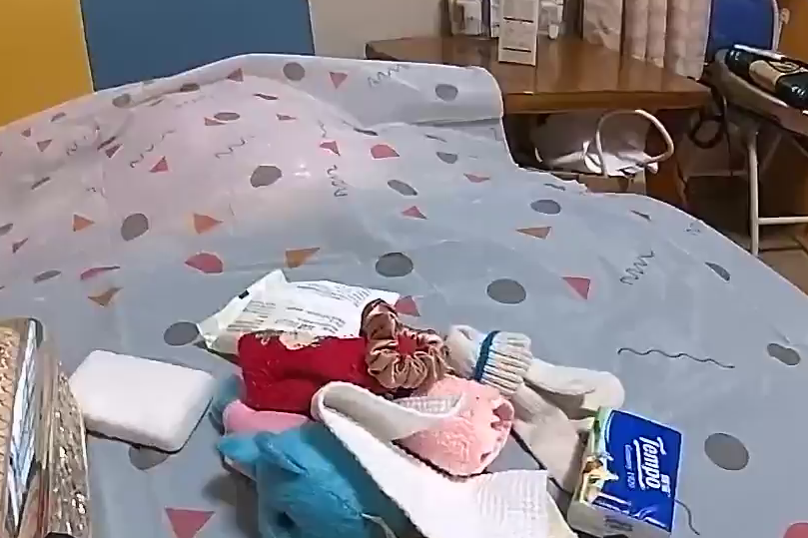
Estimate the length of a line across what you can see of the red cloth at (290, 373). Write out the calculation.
Real span: about 7.0 cm
Edge pixels: (242, 372), (371, 376)
Span in pixels = sqrt((371 - 242)^2 + (376 - 372)^2) = 129 px
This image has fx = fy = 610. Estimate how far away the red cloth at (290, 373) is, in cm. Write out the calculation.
Distance from the camera = focal length * real span / span in pixels = 610 * 7.0 / 129 = 33.1 cm
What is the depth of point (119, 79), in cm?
88.7
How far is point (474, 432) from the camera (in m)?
0.308
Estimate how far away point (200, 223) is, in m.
0.565
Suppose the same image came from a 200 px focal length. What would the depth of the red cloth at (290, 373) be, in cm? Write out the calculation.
Distance from the camera = focal length * real span / span in pixels = 200 * 7.0 / 129 = 10.9 cm
